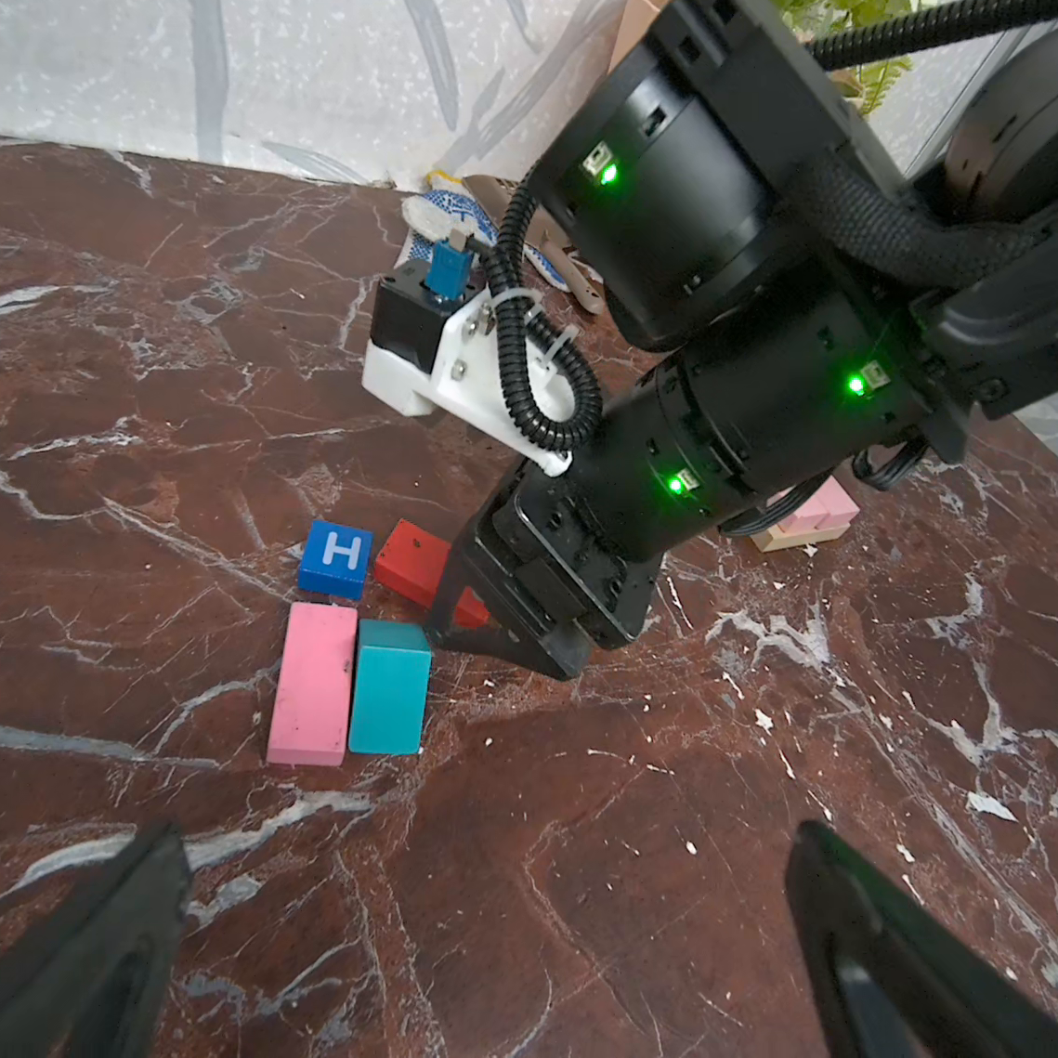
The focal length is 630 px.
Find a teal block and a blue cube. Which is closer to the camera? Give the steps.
Teal block: pixel (389, 646), depth ≈ 26.2 cm
Blue cube: pixel (339, 549), depth ≈ 29.8 cm
Compare the depths: 26.2 < 29.8
Closer to the camera: teal block
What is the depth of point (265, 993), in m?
0.205
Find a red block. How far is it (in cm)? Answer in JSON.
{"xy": [413, 556], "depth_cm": 30.8}
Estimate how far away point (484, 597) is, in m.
0.232
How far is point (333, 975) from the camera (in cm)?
21.2
